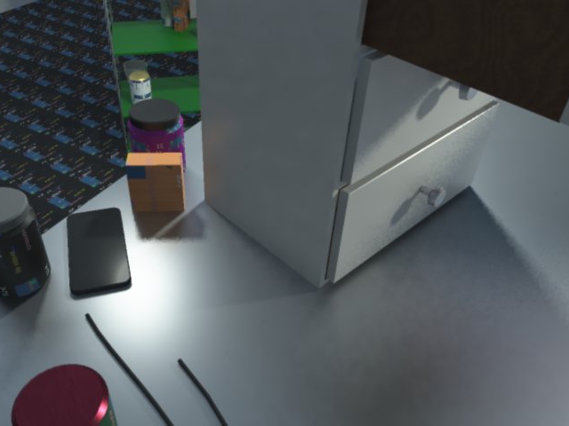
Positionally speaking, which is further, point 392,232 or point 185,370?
point 392,232

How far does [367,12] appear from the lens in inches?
18.59

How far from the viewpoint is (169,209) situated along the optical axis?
2.525 feet

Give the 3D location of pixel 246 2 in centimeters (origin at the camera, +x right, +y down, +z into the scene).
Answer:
(-3.8, -21.4, 55.3)

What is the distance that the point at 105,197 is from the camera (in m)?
0.788

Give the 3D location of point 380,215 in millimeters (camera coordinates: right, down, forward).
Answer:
(116, 3, 669)

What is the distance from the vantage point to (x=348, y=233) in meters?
0.631

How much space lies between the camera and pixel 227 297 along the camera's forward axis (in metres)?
0.655

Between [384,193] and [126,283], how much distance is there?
32.7 cm

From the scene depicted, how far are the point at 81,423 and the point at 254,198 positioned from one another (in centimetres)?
36.0

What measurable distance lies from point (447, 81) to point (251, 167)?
0.245 meters

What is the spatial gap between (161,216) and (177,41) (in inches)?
51.42

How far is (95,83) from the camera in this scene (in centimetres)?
264.2

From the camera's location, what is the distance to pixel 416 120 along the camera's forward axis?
60.9cm

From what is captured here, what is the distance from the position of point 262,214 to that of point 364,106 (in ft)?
0.758

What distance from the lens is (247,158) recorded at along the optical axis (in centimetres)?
66.9

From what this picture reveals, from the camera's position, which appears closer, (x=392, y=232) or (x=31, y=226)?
(x=31, y=226)

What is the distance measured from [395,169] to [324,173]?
10.0 cm

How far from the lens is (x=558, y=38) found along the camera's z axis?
374 mm

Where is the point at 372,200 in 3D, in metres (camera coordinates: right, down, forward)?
(0.101, -0.015, 0.632)
